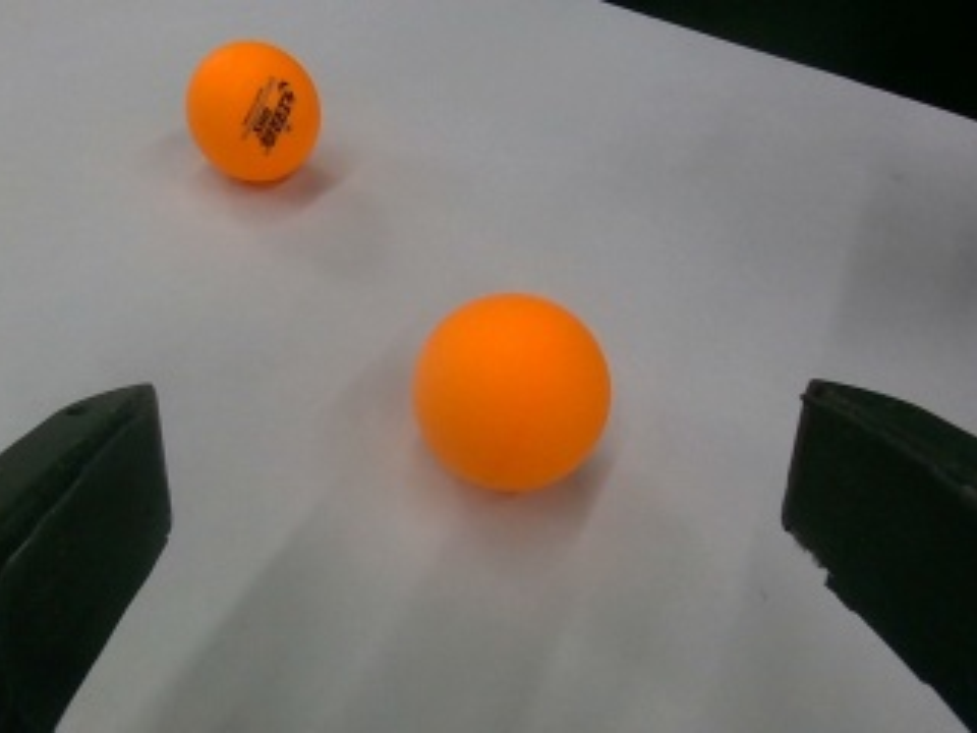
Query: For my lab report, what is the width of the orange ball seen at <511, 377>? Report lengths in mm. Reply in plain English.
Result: roughly 38 mm
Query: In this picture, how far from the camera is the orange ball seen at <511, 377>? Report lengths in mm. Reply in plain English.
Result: Estimated at 119 mm.
